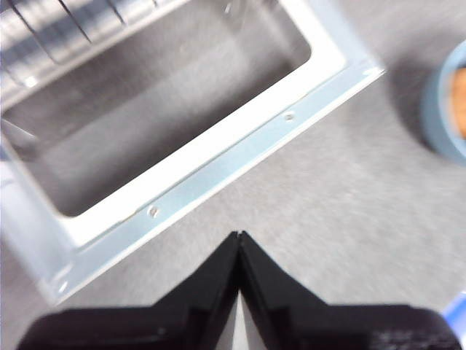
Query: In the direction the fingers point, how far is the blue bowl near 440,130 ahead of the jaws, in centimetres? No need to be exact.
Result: 17 centimetres
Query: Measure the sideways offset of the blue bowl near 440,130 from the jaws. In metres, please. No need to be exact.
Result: 0.17 metres right
